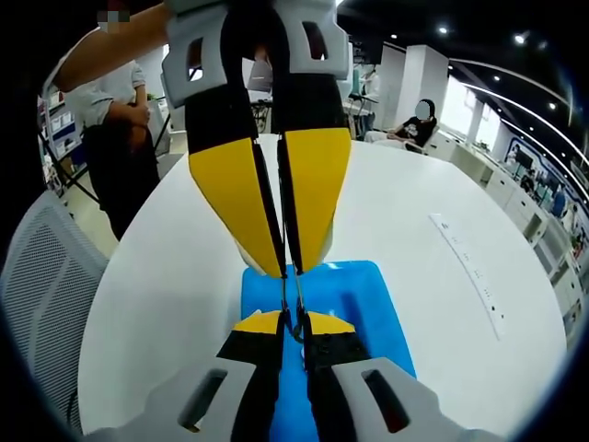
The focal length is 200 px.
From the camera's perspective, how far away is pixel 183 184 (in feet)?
1.141

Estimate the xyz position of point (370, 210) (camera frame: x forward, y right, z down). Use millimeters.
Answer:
(330, 132, -26)

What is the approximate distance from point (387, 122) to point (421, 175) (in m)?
4.273

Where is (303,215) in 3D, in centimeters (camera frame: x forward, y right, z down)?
(6.1, 0.2, -0.3)

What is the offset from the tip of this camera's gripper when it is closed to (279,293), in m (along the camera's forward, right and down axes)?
(0.053, -0.020, 0.004)

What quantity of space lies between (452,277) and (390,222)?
0.477 ft

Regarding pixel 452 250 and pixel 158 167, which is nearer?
pixel 452 250

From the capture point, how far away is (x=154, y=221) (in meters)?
0.261

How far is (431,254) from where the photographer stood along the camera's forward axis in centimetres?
25.7

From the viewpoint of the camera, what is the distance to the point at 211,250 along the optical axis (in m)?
0.232

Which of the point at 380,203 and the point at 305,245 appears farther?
the point at 380,203

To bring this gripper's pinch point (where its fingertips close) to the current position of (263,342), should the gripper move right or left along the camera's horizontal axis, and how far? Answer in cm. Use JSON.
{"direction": "left", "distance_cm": 1.8}

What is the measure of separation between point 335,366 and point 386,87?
483.7cm

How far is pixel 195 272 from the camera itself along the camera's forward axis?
205mm

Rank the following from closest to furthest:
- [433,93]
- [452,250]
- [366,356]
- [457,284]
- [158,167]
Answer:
[366,356] → [457,284] → [452,250] → [158,167] → [433,93]

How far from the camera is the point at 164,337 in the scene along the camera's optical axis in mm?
138

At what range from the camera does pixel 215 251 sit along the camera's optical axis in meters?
0.232

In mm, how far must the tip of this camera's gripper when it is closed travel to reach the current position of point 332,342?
55

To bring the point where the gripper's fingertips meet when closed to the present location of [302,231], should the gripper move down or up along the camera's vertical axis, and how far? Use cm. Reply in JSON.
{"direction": "up", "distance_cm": 6.0}

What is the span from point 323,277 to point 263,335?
0.105m

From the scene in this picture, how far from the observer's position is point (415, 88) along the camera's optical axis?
8.734ft

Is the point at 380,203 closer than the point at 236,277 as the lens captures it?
No

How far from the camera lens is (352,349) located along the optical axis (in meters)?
0.066

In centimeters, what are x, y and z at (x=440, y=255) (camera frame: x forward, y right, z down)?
(25.6, 23.9, 5.1)

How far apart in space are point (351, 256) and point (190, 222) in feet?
0.781

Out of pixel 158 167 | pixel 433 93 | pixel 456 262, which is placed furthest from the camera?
pixel 433 93

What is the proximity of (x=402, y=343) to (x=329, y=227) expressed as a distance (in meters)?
0.123
